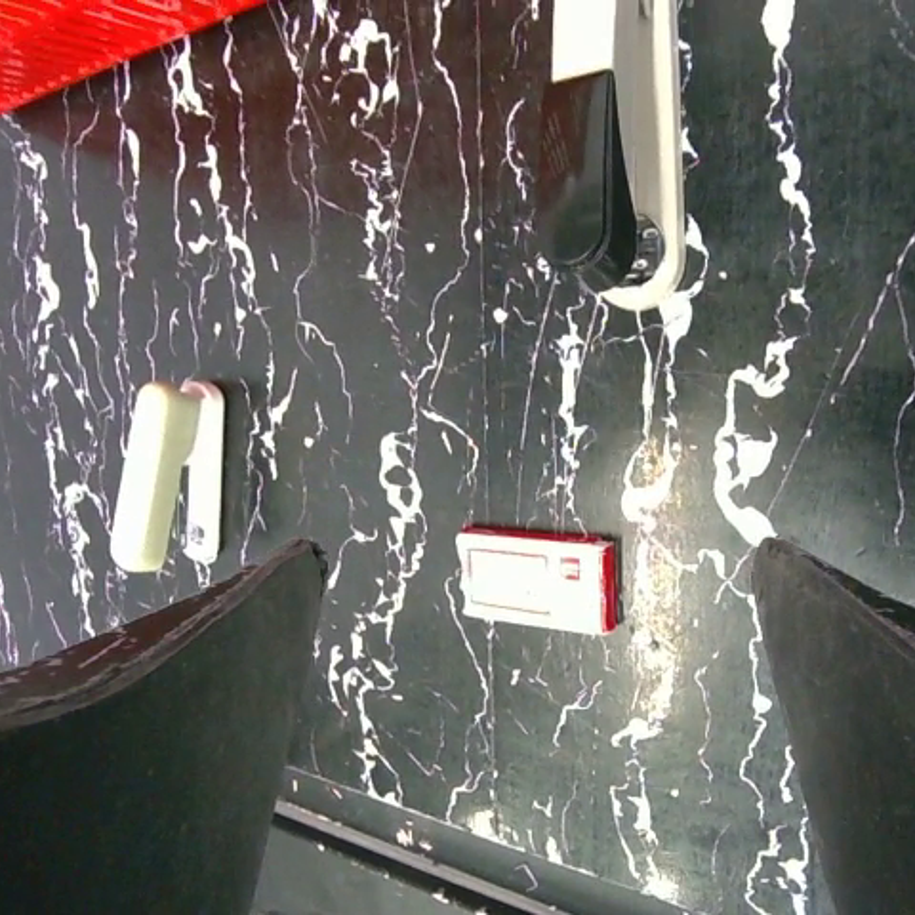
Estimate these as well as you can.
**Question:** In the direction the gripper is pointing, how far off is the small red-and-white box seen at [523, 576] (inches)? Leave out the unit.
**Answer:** 3.6

